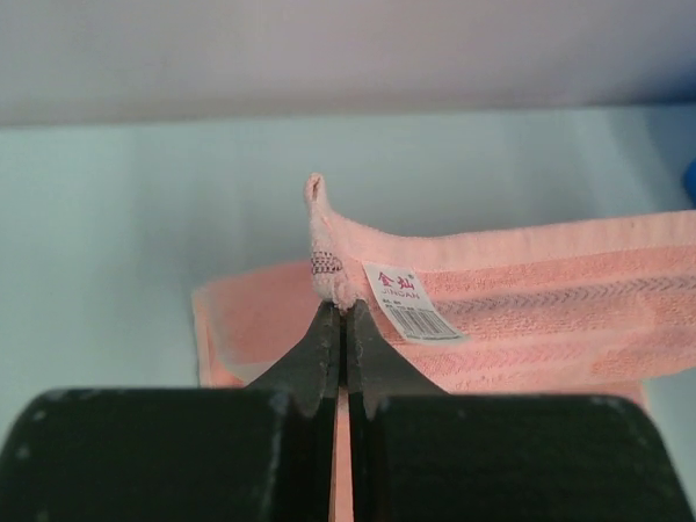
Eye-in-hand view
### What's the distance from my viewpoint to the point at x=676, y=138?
approx. 44.8 centimetres

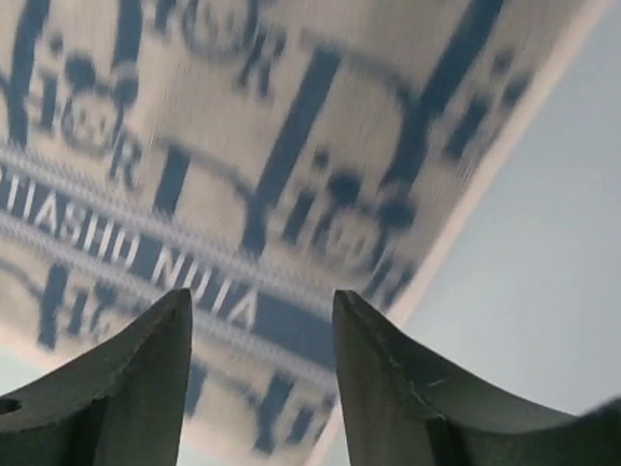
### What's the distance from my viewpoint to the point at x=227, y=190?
approx. 22.2 centimetres

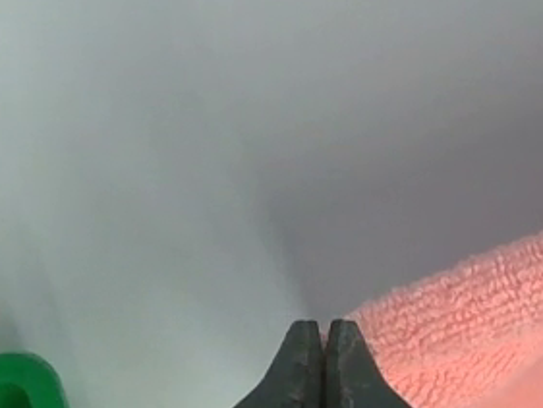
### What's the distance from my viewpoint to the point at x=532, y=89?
approx. 38.8 centimetres

